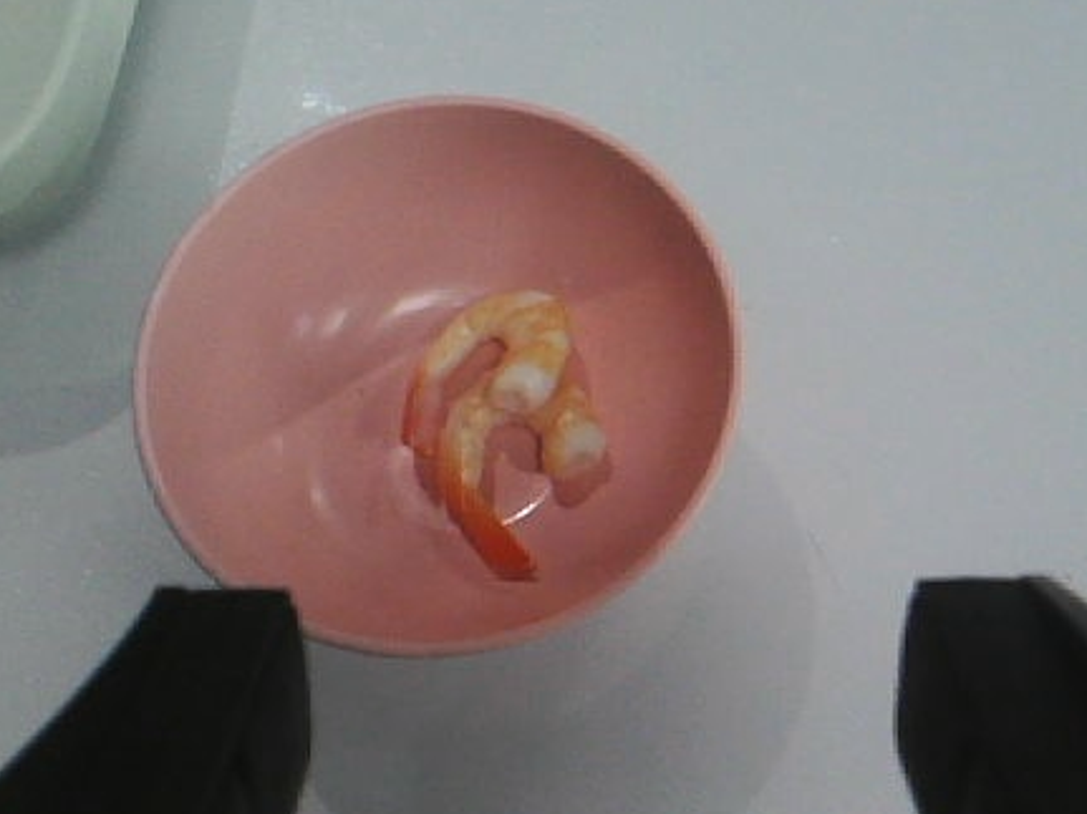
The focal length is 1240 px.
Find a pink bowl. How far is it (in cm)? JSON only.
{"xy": [296, 306], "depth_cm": 31.8}
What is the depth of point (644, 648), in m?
0.310
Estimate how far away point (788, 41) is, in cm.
39.3
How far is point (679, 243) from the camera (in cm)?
30.0
